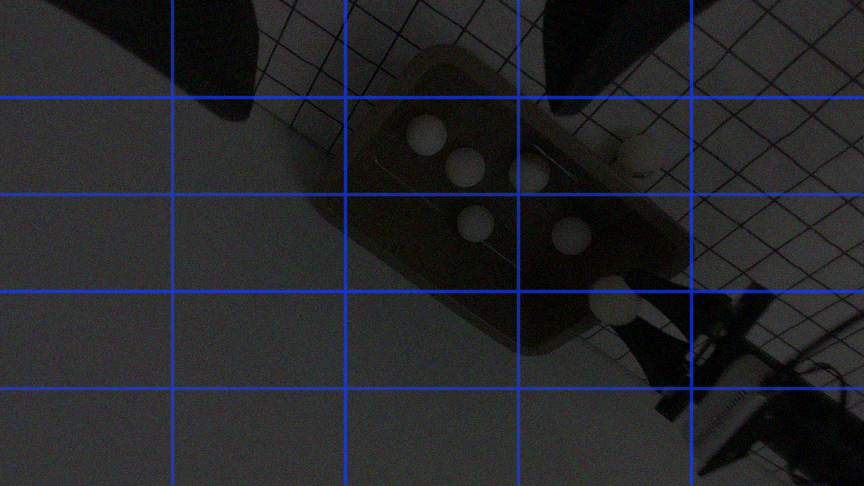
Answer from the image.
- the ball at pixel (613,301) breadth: 1.6 inches.
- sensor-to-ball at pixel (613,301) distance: 19.1 inches.
